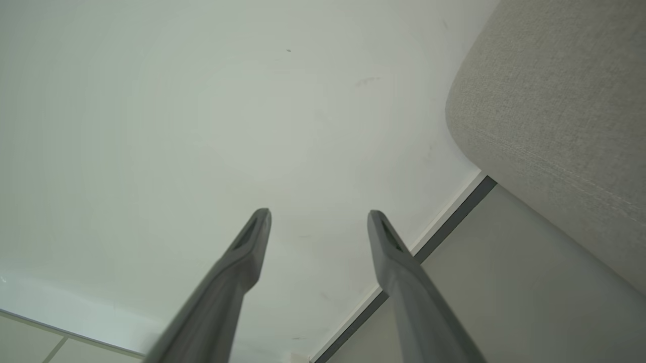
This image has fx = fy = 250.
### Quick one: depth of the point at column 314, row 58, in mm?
485

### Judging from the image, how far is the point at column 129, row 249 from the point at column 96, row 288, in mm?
268

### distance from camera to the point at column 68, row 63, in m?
0.481

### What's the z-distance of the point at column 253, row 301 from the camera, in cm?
85.4

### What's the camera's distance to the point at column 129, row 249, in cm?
73.5

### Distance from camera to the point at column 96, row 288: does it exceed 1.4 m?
no

